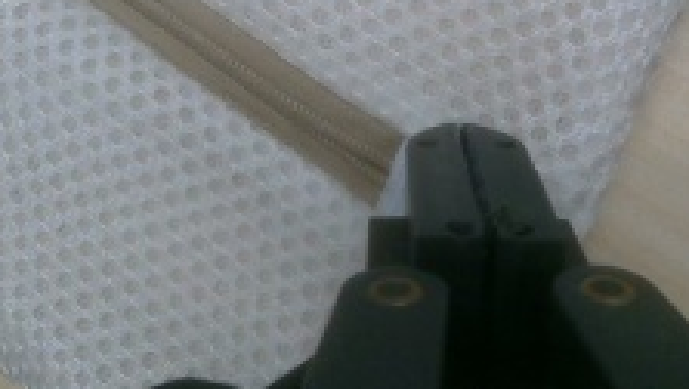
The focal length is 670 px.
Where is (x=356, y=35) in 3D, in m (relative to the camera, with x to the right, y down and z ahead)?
(0.002, -0.026, 0.108)

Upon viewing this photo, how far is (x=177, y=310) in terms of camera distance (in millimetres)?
104

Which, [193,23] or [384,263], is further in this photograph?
[193,23]

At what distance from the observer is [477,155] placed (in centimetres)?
8.7

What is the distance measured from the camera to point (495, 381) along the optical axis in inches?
2.98

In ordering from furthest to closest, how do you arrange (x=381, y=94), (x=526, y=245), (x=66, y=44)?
(x=66, y=44) → (x=381, y=94) → (x=526, y=245)

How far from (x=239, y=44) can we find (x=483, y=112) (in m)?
0.053

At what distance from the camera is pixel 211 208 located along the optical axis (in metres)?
0.103

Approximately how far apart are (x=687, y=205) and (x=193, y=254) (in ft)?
0.262

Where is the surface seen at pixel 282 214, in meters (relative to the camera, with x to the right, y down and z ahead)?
(-0.009, 0.003, 0.100)

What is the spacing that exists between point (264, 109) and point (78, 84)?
32mm

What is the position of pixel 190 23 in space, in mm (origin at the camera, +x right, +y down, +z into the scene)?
(-29, -33, 129)

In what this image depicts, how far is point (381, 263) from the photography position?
0.271 feet

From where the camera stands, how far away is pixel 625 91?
0.354 ft

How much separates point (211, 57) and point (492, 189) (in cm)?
6.9

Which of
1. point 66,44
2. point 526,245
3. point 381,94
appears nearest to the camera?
point 526,245

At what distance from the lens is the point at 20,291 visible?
113mm

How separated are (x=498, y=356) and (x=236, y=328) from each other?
4.2 centimetres

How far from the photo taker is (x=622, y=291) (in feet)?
0.220

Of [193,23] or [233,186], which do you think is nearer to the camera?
[233,186]

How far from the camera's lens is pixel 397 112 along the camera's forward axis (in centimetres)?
9.7

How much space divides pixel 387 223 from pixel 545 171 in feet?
0.087
